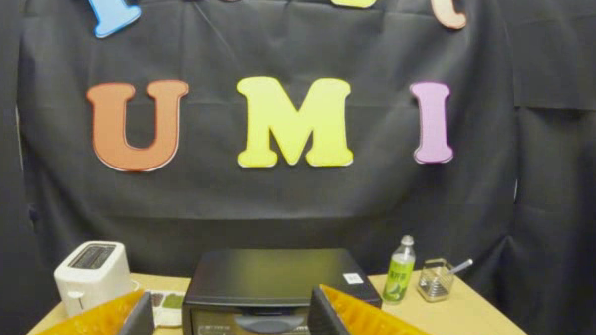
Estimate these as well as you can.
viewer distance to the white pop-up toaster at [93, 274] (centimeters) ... 51
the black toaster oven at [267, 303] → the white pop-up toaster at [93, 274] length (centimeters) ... 36
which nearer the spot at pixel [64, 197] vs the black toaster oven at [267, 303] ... black toaster oven at [267, 303]
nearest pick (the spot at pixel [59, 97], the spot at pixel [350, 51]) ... spot at pixel [59, 97]
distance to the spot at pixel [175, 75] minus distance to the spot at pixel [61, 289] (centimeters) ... 39
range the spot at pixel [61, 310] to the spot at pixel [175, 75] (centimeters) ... 81
